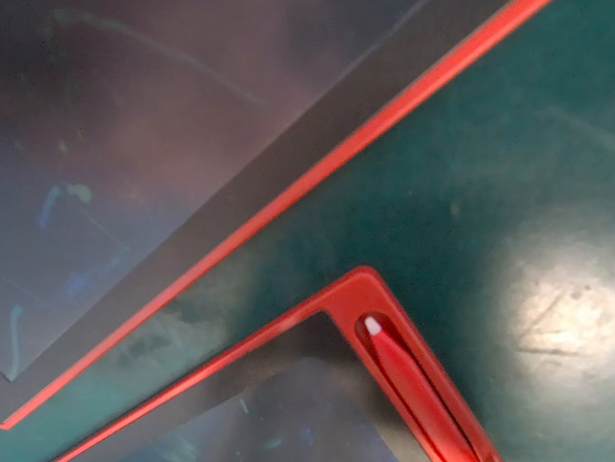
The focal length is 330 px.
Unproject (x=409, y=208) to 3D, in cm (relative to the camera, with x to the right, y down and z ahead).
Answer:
(2.3, -0.4, 7.5)

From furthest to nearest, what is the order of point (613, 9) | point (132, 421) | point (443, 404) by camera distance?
1. point (132, 421)
2. point (443, 404)
3. point (613, 9)

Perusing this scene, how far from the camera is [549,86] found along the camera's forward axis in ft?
0.210

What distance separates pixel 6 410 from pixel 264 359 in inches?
4.50

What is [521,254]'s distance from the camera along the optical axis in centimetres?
7.2

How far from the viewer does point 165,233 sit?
8.8cm

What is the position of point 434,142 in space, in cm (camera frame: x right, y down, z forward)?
(2.6, -1.6, 7.0)

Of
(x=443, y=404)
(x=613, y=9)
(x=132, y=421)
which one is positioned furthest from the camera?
(x=132, y=421)

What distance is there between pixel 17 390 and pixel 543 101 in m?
0.178

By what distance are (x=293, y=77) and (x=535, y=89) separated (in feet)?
0.149

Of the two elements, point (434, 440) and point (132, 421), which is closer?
point (434, 440)

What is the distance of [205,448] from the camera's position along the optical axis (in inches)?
4.24

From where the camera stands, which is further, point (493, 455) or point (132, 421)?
point (132, 421)

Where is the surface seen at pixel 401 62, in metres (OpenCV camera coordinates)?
(0.018, -0.028, 0.067)

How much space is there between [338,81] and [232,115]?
23mm

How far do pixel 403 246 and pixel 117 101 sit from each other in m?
0.072

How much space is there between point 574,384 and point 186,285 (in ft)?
0.334

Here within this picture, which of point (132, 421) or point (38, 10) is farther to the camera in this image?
point (132, 421)

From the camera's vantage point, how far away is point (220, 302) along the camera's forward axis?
0.302 ft

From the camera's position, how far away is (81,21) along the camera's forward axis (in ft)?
0.257

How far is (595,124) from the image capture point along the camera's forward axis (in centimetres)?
6.4

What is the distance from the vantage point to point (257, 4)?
0.229ft

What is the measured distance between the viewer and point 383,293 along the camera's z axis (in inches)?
3.15
